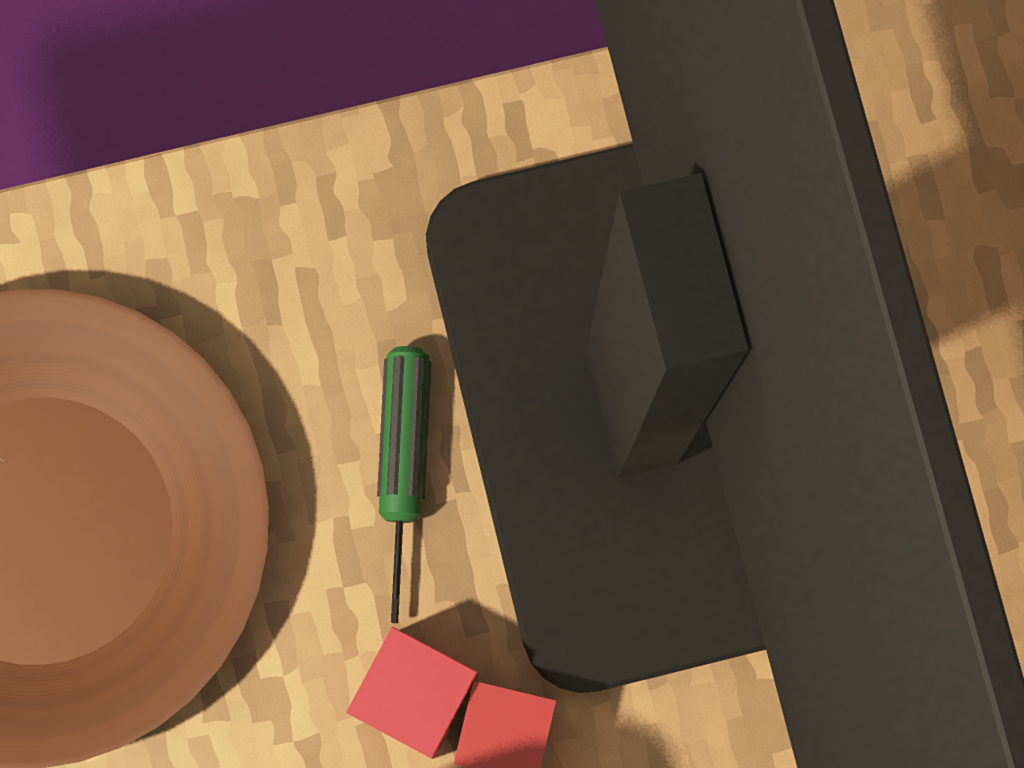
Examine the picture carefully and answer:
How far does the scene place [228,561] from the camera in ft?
2.96

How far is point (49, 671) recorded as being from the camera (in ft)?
2.98

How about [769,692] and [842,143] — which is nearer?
[842,143]

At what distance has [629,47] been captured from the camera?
30.03 inches

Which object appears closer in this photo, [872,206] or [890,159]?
[872,206]

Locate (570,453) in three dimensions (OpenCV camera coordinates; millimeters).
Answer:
(24, 29, 918)

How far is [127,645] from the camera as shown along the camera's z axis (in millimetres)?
908

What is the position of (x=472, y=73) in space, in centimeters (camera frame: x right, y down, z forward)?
(-3.2, -24.8, 176.9)

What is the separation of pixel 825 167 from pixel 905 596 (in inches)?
4.05

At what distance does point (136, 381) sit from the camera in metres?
0.92

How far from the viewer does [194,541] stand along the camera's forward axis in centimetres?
91.3

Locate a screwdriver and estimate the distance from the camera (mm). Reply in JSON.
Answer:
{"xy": [403, 446], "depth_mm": 909}

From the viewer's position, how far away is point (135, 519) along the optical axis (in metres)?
0.92

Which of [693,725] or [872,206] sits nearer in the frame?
[872,206]

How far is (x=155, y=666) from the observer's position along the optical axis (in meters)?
0.90

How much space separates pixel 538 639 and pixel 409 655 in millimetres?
59

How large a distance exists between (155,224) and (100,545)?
13.8 cm

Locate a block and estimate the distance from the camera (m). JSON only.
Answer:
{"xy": [412, 693], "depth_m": 0.873}

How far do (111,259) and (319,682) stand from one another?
0.20 m
